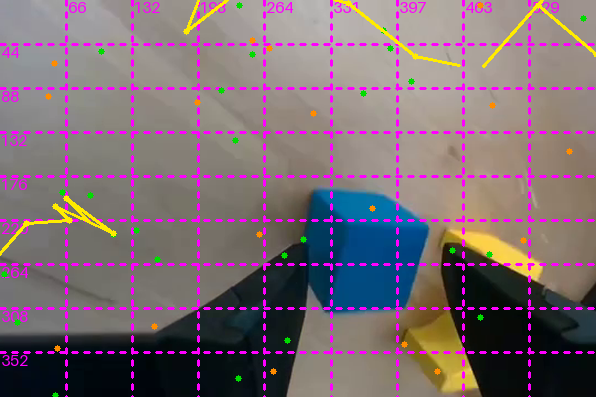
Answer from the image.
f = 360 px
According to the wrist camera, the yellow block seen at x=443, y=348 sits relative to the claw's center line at 61 mm down.
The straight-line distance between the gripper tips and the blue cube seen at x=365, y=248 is 8 mm.
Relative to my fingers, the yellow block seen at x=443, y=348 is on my right.
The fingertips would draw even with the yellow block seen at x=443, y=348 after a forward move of 28 mm.
